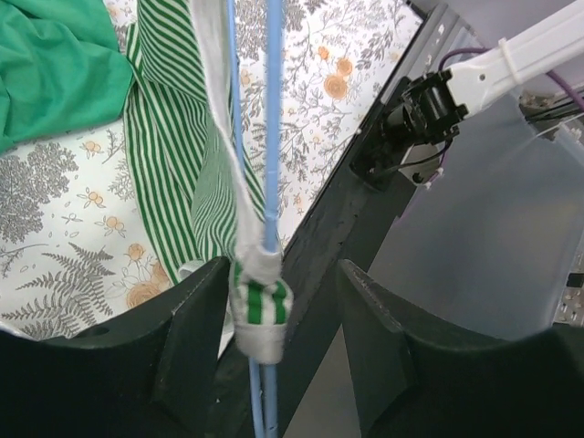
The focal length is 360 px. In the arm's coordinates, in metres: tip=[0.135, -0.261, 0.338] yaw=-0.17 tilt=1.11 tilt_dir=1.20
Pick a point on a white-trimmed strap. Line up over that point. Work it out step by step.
White-trimmed strap: at (260, 306)
Where the gripper would land: (189, 282)
Error right in the image ≈ -0.018 m, ignoring height (the point only appears right of the landing spot because of the viewpoint)
Error up in the image ≈ -0.015 m
Image right, in the arm's axes = (cos(yaw), sin(yaw)) = (cos(-0.17), sin(-0.17)) = (0.986, -0.169)
Image up, in the arm's axes = (-sin(yaw), cos(yaw)) = (0.169, 0.986)
Move = error right × image right + error up × image up = -0.018 × (0.986, -0.169) + (-0.015) × (0.169, 0.986) = (-0.020, -0.012) m
Goal = tip + move = (0.135, -0.261) + (-0.020, -0.012) = (0.115, -0.273) m
Distance to move = √((-0.020)² + (-0.012)²) = 0.023 m
Lined up already (within 0.02 m)? 0.023 ≥ 0.02, so no
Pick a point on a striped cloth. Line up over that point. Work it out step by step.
Striped cloth: at (174, 155)
Where the gripper would land: (189, 282)
Error right in the image ≈ -0.029 m
Error up in the image ≈ 0.147 m
Image right, in the arm's axes = (cos(yaw), sin(yaw)) = (cos(-0.17), sin(-0.17)) = (0.986, -0.169)
Image up, in the arm's axes = (-sin(yaw), cos(yaw)) = (0.169, 0.986)
Move = error right × image right + error up × image up = -0.029 × (0.986, -0.169) + 0.147 × (0.169, 0.986) = (-0.004, 0.150) m
Goal = tip + move = (0.135, -0.261) + (-0.004, 0.150) = (0.131, -0.111) m
Distance to move = √((-0.004)² + 0.150²) = 0.150 m
Lined up already (within 0.02 m)? 0.150 ≥ 0.02, so no
